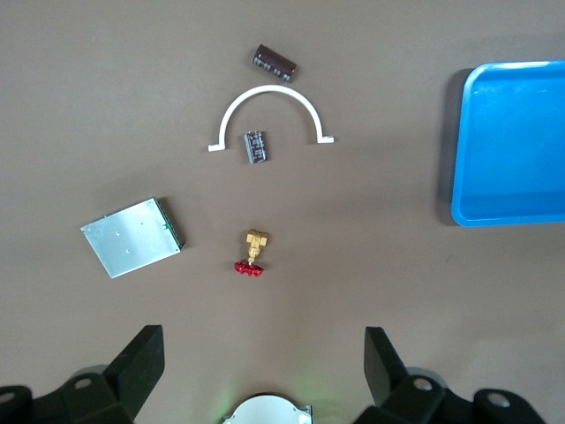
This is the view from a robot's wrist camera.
1. side-to-side offset of the white curved clip at (263, 88) from fingertips
Answer in a sentence.
My estimate is 2.3 centimetres to the left.
2. After going 70 centimetres forward, am I still short of the small dark component at (266, 57)? Answer yes or no.
No.
3. Camera frame question: should the TCP go up or down to point at the white curved clip at (263, 88)? Tell me briefly.
Looks like up.
4. How much more forward travel do the fingers need to be level with the white curved clip at (263, 88)? Tell me briefly.
Something like 37.1 centimetres.
